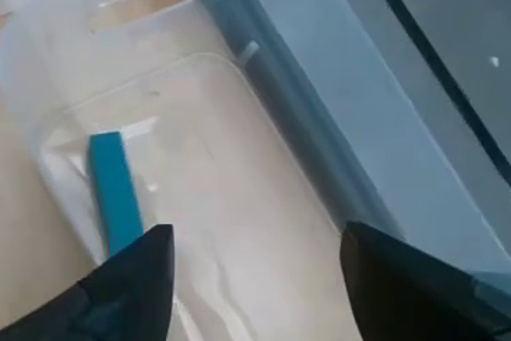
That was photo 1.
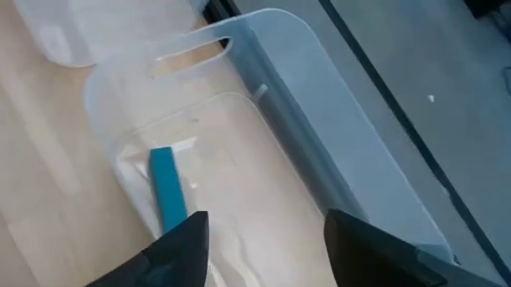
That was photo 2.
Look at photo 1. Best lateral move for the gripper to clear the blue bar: right.
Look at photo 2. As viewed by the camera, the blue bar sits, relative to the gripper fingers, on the left.
